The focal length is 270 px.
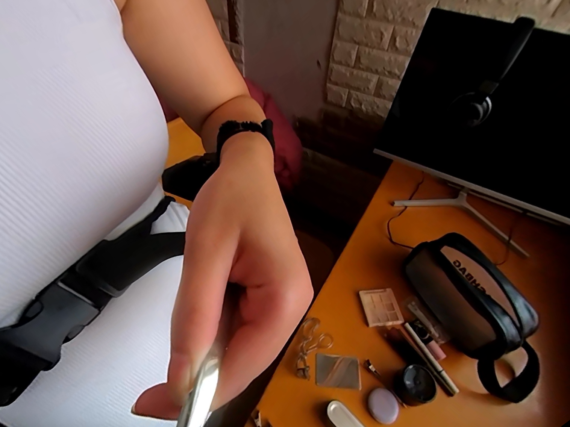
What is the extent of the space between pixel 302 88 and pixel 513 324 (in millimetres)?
1022

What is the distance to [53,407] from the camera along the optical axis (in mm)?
176

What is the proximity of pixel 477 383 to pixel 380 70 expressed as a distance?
907 millimetres

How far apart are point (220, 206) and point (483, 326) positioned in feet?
1.678

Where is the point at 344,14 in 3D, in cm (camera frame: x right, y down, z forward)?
(19.1, -64.0, 86.0)

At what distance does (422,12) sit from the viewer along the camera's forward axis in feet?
2.468

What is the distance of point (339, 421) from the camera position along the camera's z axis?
15.77 inches

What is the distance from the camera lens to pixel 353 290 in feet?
1.855

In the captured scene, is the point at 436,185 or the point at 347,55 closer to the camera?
the point at 436,185

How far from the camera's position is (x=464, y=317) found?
0.467 metres

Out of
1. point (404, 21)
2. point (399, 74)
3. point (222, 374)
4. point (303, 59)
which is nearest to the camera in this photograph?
point (222, 374)

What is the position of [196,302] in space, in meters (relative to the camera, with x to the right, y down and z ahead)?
(-0.036, 0.036, 0.109)

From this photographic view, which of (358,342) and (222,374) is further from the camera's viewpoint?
(358,342)

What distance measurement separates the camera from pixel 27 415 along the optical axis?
6.61 inches

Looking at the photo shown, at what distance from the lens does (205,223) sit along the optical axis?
123 millimetres

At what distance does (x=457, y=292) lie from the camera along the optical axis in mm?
473

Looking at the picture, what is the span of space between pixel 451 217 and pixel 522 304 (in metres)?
0.304

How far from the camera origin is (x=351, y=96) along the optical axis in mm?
1014

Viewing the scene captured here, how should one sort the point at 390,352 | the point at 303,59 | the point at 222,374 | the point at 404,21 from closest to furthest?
1. the point at 222,374
2. the point at 390,352
3. the point at 404,21
4. the point at 303,59

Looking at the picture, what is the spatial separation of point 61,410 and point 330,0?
3.602ft

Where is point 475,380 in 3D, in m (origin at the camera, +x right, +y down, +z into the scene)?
(0.330, 0.290, 0.465)

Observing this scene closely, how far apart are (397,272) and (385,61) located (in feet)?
2.309

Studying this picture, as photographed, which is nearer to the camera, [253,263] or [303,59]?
[253,263]
